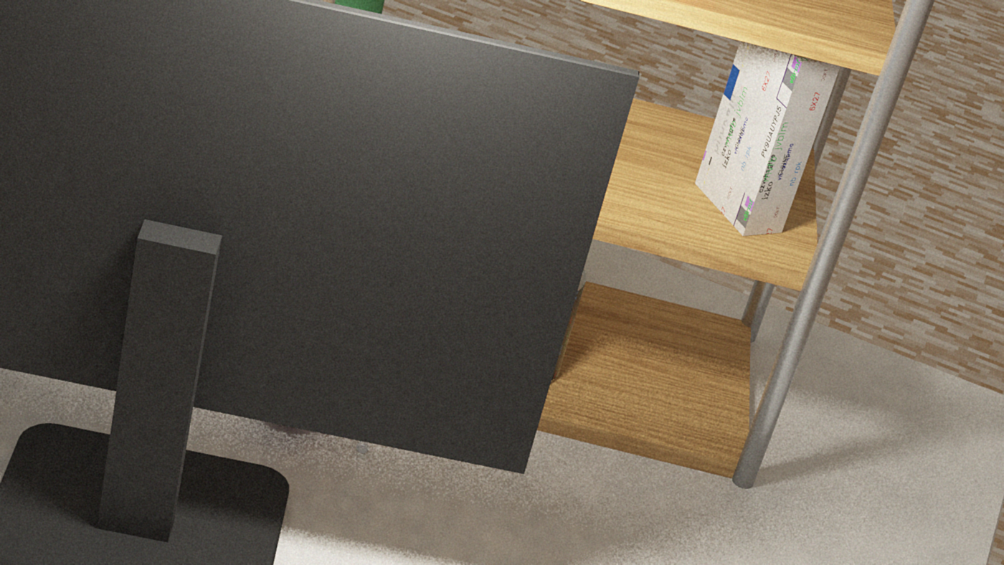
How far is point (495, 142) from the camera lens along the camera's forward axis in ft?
4.442

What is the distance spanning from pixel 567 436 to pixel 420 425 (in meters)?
0.300

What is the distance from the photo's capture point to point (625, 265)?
6.635 ft

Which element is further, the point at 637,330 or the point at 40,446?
the point at 637,330

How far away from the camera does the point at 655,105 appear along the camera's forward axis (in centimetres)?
183.4

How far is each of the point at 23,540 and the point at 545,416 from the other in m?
0.480

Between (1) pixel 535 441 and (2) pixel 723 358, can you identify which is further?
(2) pixel 723 358

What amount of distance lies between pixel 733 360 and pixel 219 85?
0.717m

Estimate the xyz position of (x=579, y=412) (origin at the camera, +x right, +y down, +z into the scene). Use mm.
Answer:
(69, 116, 1770)

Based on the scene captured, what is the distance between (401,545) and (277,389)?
0.199 meters

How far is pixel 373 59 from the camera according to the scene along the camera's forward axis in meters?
1.324

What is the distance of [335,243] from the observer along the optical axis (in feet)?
4.609

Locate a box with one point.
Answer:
(764, 135)

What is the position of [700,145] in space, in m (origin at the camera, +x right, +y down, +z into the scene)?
(0.178, -0.123, 1.790)

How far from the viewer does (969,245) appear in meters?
3.474

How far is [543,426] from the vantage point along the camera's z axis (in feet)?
5.779

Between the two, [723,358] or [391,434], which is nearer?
[391,434]

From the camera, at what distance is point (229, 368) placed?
1.469 m
